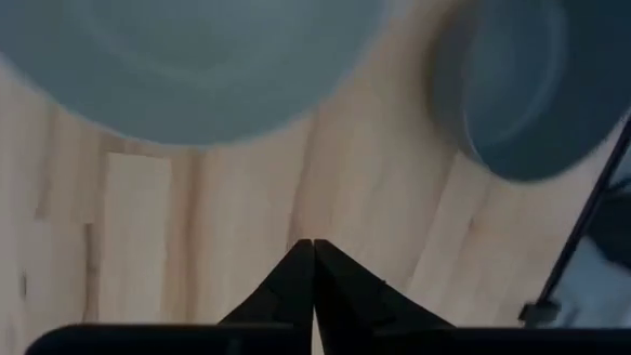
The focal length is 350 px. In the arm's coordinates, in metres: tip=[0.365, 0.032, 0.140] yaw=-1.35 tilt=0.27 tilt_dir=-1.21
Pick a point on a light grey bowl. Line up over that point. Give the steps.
Light grey bowl: at (530, 76)
Going straight down, the gripper lands at: (246, 161)
Offset right in the picture ≈ 0.245 m
Offset up in the picture ≈ 0.060 m
Picture right, in the arm's axes = (cos(yaw), sin(yaw)) = (cos(-1.35), sin(-1.35)) = (0.219, -0.976)
Picture up, in the arm's axes = (-sin(yaw), cos(yaw)) = (0.976, 0.219)
Move = offset right × picture right + offset up × picture up = 0.245 × (0.219, -0.976) + 0.060 × (0.976, 0.219) = (0.112, -0.226) m
New position = tip + move = (0.365, 0.032) + (0.112, -0.226) = (0.477, -0.194) m
Length of the move = √(0.112² + (-0.226)²) = 0.252 m
Lined up before the move (within 0.02 m)? 0.252 ≥ 0.02, so no
